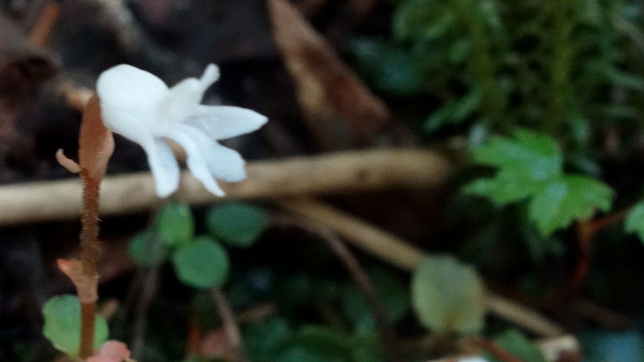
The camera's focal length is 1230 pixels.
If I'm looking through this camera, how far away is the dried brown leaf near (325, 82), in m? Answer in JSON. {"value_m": 0.105}
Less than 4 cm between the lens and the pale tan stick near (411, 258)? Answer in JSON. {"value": false}
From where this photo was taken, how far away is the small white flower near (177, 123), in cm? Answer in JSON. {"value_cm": 6.9}
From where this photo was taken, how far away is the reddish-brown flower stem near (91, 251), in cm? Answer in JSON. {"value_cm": 7.0}
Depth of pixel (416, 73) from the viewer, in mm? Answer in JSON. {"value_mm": 105}
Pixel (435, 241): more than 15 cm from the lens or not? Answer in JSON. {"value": false}
